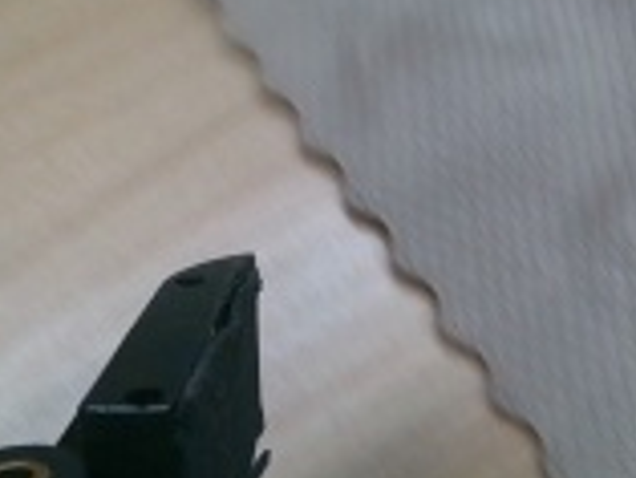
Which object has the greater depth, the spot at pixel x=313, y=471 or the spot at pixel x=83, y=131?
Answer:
the spot at pixel x=83, y=131
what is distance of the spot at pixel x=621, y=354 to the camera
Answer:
13.7 cm
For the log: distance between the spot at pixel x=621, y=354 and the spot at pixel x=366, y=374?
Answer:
4.1 cm
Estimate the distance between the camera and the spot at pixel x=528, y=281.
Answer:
14.3 cm
